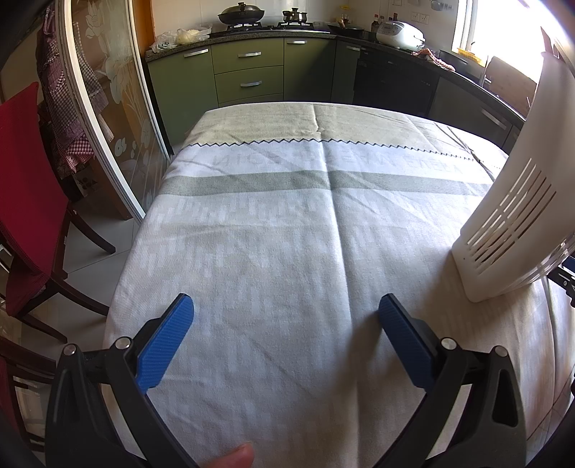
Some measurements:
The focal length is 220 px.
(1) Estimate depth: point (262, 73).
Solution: 1.181 m.
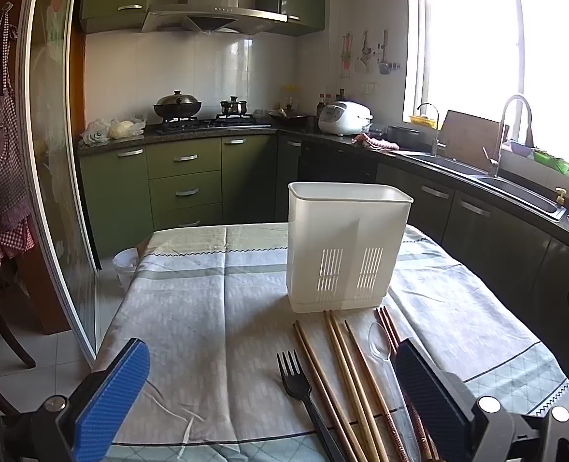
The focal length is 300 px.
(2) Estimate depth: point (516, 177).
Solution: 1.129 m.
